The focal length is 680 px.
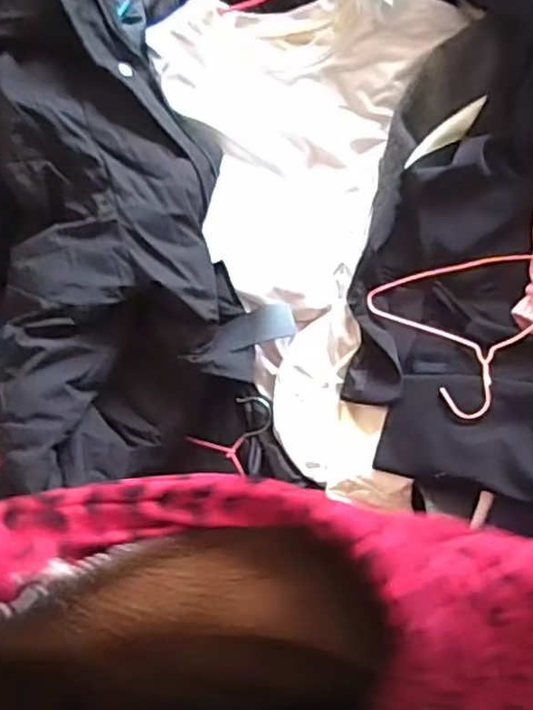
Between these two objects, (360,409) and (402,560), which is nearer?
(402,560)

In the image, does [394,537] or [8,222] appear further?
[8,222]

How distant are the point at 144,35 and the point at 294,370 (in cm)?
45.2

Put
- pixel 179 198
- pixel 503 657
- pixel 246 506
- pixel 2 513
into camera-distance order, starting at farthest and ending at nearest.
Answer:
1. pixel 179 198
2. pixel 503 657
3. pixel 246 506
4. pixel 2 513

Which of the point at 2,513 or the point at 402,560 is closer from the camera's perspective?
the point at 2,513

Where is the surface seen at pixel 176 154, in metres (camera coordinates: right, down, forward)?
(-0.098, -0.224, 0.871)

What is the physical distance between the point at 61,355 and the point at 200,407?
0.181m

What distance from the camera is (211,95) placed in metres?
0.951

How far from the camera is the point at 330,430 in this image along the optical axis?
35.81 inches

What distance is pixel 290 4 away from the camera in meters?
0.940

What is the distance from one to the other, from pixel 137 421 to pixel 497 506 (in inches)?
18.37

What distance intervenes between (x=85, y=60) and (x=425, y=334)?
0.503 meters

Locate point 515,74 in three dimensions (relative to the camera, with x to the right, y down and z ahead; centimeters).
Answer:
(30.4, -32.6, 85.3)

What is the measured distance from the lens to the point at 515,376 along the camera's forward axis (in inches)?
33.76

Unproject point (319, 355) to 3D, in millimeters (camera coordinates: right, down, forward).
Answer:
(77, 9, 925)

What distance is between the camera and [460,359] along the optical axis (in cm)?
85.5

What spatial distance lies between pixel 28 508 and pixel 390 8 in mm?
879

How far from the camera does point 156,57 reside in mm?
944

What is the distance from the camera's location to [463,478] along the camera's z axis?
0.813 meters

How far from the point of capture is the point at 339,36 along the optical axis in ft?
3.074

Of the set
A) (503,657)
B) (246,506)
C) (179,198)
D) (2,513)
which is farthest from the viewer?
(179,198)

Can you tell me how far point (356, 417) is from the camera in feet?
2.950

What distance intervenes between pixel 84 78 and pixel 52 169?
10.8 centimetres
